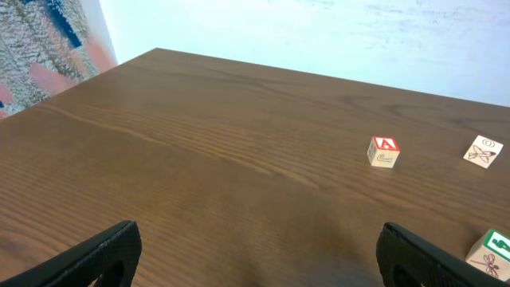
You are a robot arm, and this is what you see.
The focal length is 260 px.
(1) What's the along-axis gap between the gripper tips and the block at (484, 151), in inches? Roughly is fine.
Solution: about 10 inches
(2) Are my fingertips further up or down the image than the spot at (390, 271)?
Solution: up
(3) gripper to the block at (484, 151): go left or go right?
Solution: right
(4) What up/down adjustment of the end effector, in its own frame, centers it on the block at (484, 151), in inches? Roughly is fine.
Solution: 4 inches down
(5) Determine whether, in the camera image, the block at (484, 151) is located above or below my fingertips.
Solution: above
